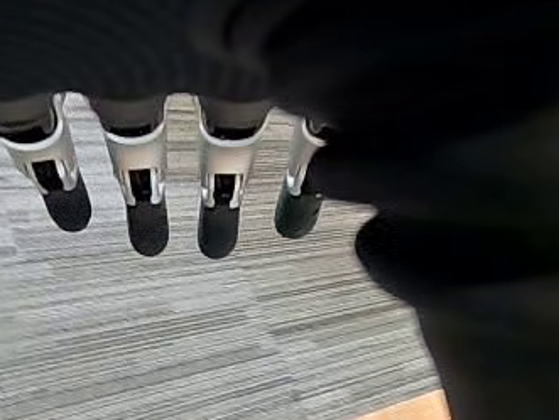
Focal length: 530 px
Is point (325, 376) or point (456, 294) the nearer one?
Answer: Point (456, 294)
Could you estimate how far point (27, 382) is from the camera? In cm, please.
Answer: About 61.4cm
Figure out whether point (298, 373) or point (433, 284) is nearer the camera.
Answer: Point (433, 284)
What is the distance between the camera and point (309, 44)? In cm, please.
Answer: About 6.1cm
Depth to point (208, 176), please. In cm, please.
Answer: About 16.5cm
Measure how far point (27, 382) and point (433, 284) are from each other. In cm, please.
Answer: About 67.9cm
